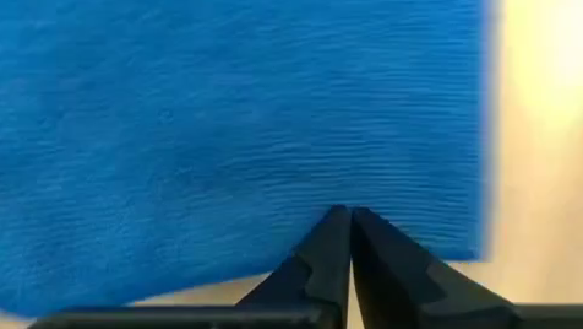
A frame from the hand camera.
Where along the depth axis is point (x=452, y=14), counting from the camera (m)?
0.111
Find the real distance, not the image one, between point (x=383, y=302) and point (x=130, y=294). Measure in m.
0.064
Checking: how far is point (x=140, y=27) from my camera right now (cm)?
9.4
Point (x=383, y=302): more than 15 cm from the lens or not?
Nope.
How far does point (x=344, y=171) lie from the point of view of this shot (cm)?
10.9
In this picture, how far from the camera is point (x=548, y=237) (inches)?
5.5
